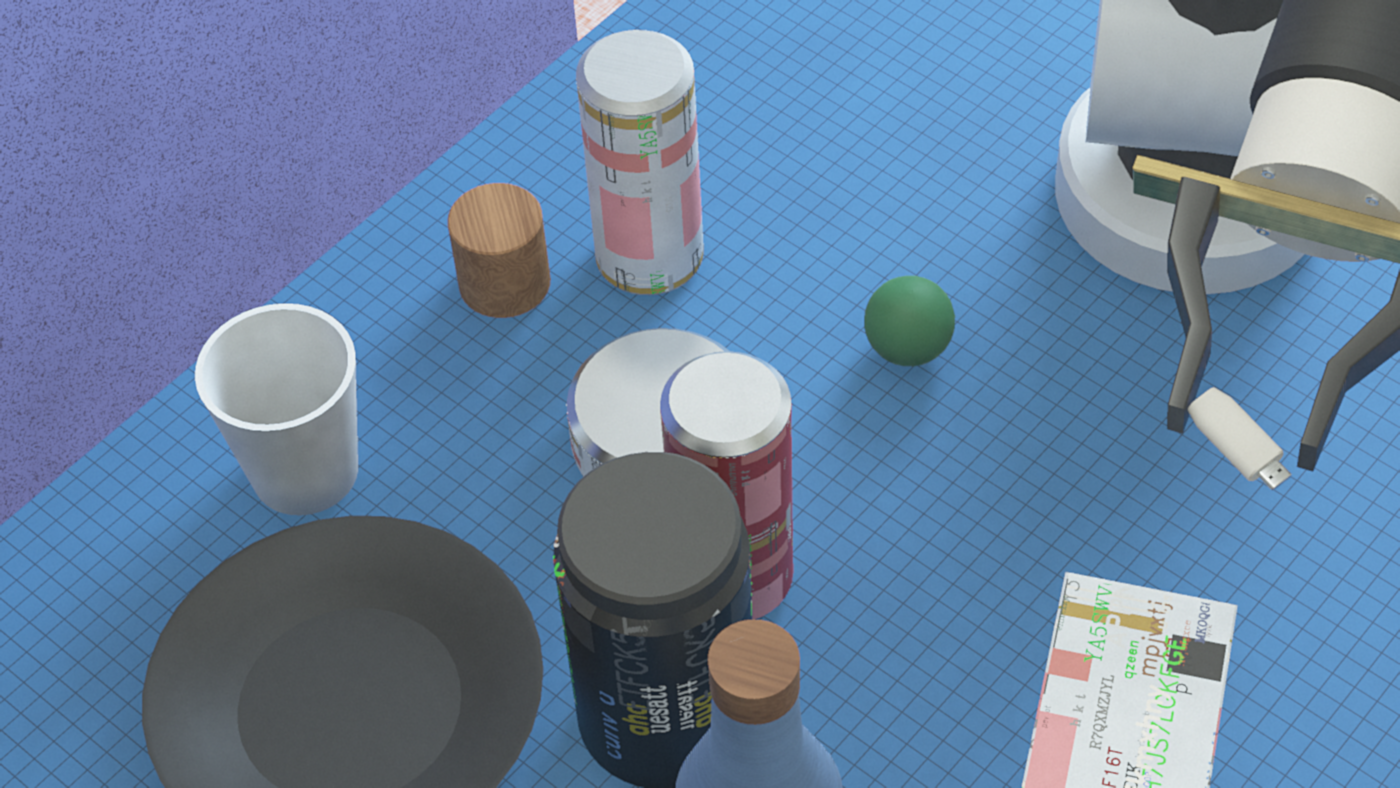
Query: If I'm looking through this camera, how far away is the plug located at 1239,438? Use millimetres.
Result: 787
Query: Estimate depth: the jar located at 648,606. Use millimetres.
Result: 926
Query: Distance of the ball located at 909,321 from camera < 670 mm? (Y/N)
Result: N
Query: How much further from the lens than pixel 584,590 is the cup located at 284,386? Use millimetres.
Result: 201
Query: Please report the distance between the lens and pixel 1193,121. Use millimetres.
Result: 1116
